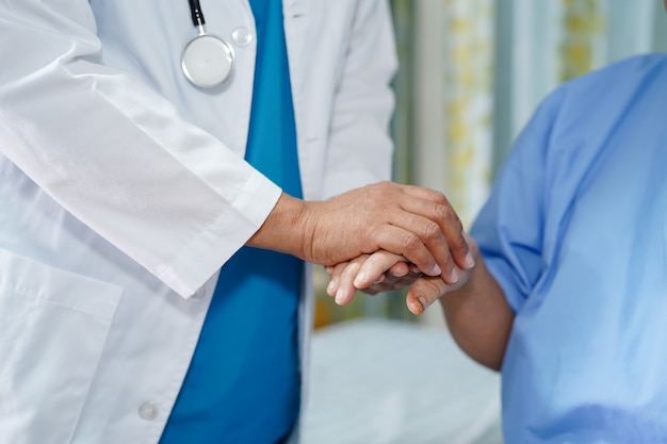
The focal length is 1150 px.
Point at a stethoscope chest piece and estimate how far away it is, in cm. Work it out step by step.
Pixel: (207, 61)
Endpoints: (205, 87), (209, 34)
Size in pixels = √((209 - 205)² + (87 - 34)²) = 53 px
Physical size ≈ 4.6 cm
Depth = focal length · physical size / size in pixels = 1150 · 4.6 / 53 = 99.8 cm
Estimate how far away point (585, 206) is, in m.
1.074
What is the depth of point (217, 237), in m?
0.947
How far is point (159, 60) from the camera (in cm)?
98.0
